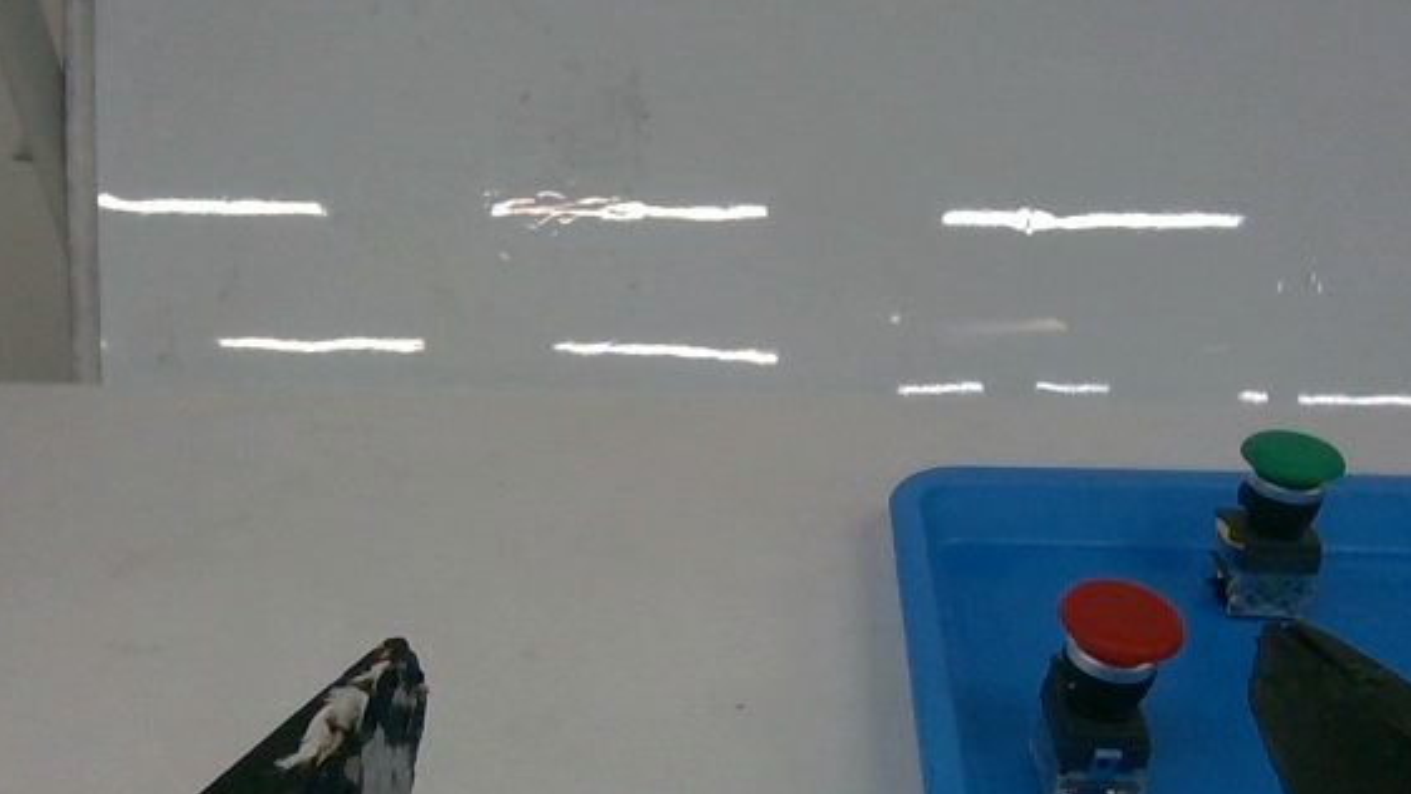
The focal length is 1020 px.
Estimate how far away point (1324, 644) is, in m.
0.092
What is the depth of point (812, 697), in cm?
40.0
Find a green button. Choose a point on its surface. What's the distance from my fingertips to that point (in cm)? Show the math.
Where the fingertips would meet: at (841, 669), depth ~ 10.0 cm
Green button: at (1284, 456), depth ~ 41.2 cm
Ahead = object depth - fingertip depth = 41.2 - 10.0 = 31.2 cm
Right of the fingertips ~ 20.9 cm
Down from the fingertips ~ -1.6 cm
Distance = sqrt(ahead**2 + right**2 + down**2) = sqrt(31.2**2 + 20.9**2 + (-1.6)**2) = 37.6 cm
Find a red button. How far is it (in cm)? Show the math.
Location: (1123, 624)
Opposite edges: (1063, 623), (1181, 623)
Size in the image = 1181 - 1063 = 118 px
Actual size ~ 3.9 cm
Depth = focal length * actual size / size in the image = 1020 * 3.9 / 118 = 33.7 cm
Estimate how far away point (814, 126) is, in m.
0.632
